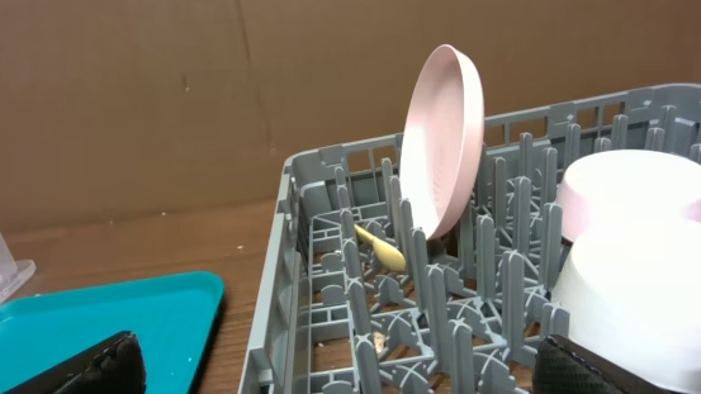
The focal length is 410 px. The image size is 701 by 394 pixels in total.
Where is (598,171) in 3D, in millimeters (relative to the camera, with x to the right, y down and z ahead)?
(205, -21, 344)

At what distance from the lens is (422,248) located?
31.6 cm

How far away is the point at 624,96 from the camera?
1.561ft

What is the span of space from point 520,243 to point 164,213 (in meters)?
0.548

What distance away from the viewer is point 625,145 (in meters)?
0.479

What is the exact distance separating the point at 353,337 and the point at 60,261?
19.37 inches

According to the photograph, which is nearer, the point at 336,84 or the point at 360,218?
the point at 360,218

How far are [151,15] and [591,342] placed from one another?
1.964 feet

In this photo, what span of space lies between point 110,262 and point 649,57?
76.2 cm

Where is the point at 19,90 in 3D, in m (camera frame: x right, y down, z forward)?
(-0.491, -0.158, 0.592)

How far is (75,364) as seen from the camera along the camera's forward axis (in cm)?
7.3

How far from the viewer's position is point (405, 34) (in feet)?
1.772

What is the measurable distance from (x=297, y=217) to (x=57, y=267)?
1.272ft

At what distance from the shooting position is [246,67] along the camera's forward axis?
56.4 centimetres

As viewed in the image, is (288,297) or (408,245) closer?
(288,297)

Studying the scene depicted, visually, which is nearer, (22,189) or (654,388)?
(654,388)

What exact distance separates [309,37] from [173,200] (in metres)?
0.342

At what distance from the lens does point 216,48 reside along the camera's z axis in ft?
1.819

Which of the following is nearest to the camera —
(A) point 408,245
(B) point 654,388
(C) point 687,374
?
(B) point 654,388

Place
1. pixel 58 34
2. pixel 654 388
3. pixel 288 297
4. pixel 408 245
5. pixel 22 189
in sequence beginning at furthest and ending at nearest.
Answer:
pixel 22 189 > pixel 58 34 > pixel 408 245 > pixel 288 297 > pixel 654 388

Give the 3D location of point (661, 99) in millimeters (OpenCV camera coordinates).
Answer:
(354, -111, 479)

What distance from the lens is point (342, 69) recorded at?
0.562 metres

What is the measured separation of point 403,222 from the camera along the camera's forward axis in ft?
1.192
